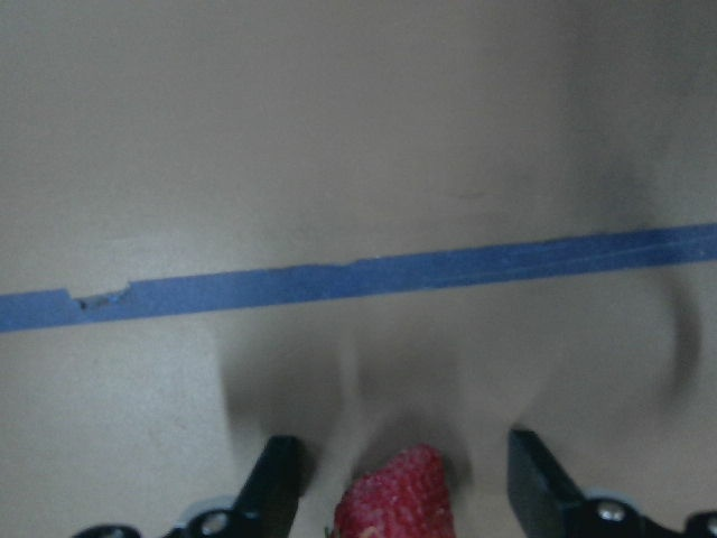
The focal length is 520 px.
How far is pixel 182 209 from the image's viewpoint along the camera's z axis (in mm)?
132

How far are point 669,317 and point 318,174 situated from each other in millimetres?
102

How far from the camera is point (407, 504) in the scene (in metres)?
0.127

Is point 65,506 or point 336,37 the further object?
point 65,506

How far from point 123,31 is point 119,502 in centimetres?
12.5

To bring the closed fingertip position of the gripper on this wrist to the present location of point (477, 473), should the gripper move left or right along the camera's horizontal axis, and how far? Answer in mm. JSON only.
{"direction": "right", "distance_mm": 21}

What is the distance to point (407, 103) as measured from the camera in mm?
129

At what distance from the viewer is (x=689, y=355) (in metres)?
0.143

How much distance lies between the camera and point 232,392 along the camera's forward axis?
0.141 m

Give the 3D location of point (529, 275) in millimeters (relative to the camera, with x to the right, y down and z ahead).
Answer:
(45, 1, 137)

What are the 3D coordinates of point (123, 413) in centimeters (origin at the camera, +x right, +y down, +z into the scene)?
(-6.4, 3.9, 14.2)

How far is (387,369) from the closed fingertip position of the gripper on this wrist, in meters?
0.037

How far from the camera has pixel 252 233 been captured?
13.4cm

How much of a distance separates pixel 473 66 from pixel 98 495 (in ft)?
0.504

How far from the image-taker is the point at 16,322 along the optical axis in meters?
0.136

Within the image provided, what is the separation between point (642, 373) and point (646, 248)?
3.5cm

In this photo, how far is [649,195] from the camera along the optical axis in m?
0.134

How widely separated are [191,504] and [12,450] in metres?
0.051

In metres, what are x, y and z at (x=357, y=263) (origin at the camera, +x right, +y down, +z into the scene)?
(-0.001, -0.002, 0.136)

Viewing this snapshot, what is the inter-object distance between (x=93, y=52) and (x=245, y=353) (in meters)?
0.083

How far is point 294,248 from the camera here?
13.4cm

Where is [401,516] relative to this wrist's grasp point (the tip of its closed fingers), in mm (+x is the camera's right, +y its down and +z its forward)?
(-2, 1, -36)
